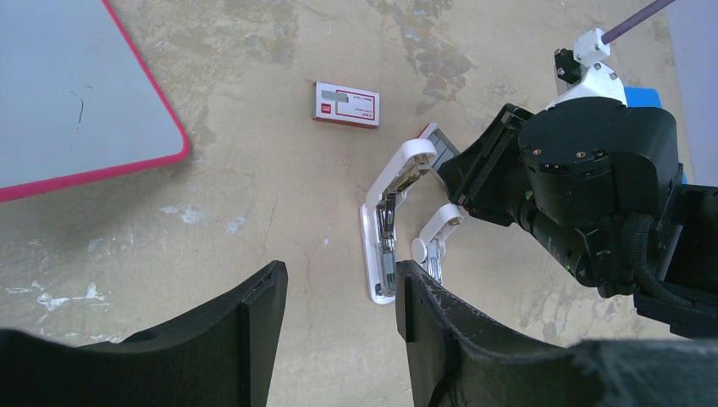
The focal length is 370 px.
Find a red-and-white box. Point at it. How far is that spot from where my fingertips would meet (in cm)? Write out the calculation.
Where the fingertips would meet: pixel (345, 268), depth ≈ 14.8 cm
Red-and-white box: pixel (345, 105), depth ≈ 36.8 cm
Forward = object depth - fingertip depth = 36.8 - 14.8 = 22.0 cm
Right of the fingertips ≈ -1.2 cm
Down from the fingertips ≈ -12.7 cm
Distance = sqrt(forward^2 + right^2 + down^2) = sqrt(22.0^2 + (-1.2)^2 + (-12.7)^2) = 25.4 cm
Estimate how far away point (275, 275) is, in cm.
12.3
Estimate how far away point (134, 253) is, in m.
0.293
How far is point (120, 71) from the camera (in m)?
0.272
